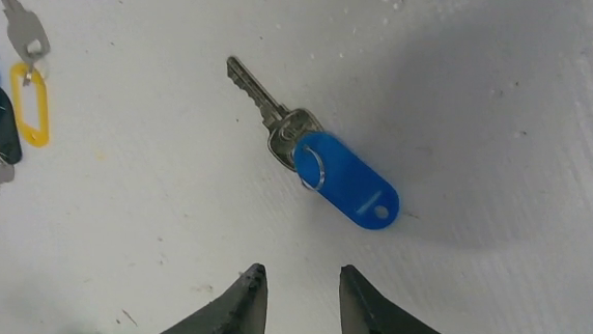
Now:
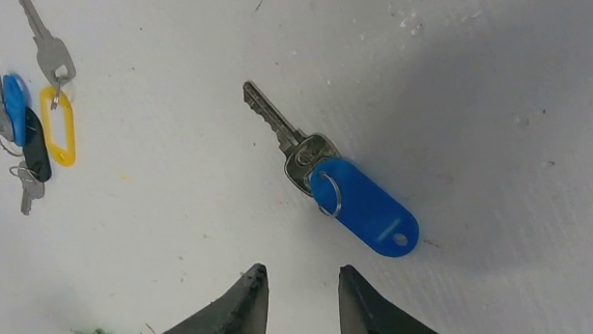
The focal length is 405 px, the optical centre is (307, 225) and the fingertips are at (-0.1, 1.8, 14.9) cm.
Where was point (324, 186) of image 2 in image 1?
[307, 160]
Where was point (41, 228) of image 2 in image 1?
[11, 214]
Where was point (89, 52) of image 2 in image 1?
[65, 26]
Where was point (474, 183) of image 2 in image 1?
[452, 154]
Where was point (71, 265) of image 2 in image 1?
[43, 251]
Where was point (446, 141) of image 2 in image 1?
[426, 114]
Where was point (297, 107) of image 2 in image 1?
[280, 82]
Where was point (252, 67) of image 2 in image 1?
[236, 42]
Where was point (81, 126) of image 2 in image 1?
[55, 104]
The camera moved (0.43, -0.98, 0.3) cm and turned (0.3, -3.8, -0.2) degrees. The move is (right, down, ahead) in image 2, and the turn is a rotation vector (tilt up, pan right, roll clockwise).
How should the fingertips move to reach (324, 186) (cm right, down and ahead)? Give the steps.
In image 1: (307, 160)
Lens distortion: small
With the camera's turn undone = (307, 160) rotated by (-0.3, 3.8, 0.2) degrees = (334, 162)
Shift in y = 162 - 186 = -24 px
Pixels from centre = 162 - 225 = -63 px
Depth = (focal length × move down - pixels from centre × move ahead) / shift = (405 × (-0.98) - (-63) × 0.3) / (-24) = (-396.9 - (-18.9)) / (-24) = -378 / (-24) = 15.8 cm
Right of the camera = (x - centre x) × depth / focal length = (324 - 307) × 15.8 / 405 = 0.7 cm
Down from the camera = (y - centre y) × depth / focal length = (186 - 225) × 15.8 / 405 = -1.5 cm
Offset = (right, down, depth) - fingertips = (0.7, -1.5, 15.8) - (-0.1, 1.8, 14.9) = (0.8, -3.3, 0.9) cm
Would the fingertips close on that exact spot? no
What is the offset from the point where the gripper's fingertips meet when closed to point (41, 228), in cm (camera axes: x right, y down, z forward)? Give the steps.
In image 1: (11, 214)
Lens distortion: small, but the parallax is too slight for a reliable depth
Depth ≈ 29.9 cm
Right of the camera ≈ -19.9 cm
Down from the camera ≈ 0.2 cm
Offset = (right, down, depth) - fingertips = (-19.9, 0.2, 29.9) - (-0.1, 1.8, 14.9) = (-19.8, -1.6, 15.0) cm
Would the fingertips close on that exact spot? no
